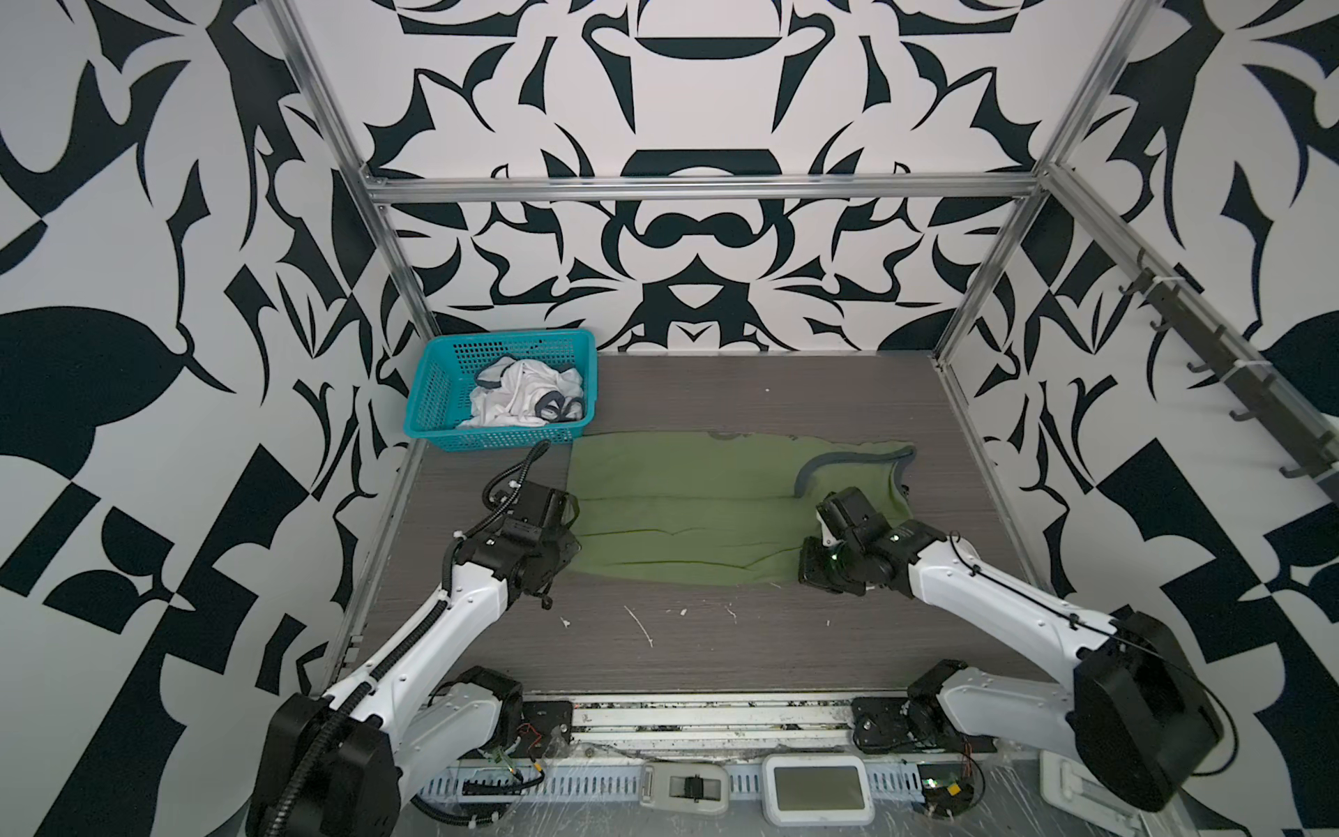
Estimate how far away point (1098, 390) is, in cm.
82.9
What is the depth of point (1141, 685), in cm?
46.3
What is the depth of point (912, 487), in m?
1.014
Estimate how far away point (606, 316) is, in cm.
120.1
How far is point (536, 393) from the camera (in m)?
0.957
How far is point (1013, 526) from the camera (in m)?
1.008
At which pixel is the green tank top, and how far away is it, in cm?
(672, 508), 96.2 cm
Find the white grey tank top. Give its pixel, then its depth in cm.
(508, 391), 103.5 cm
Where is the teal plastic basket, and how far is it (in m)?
(485, 392), 1.077 m
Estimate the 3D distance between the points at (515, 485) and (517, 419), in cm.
31.6
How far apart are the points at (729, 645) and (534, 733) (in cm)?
31.1
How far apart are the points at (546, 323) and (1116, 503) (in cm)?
110.0
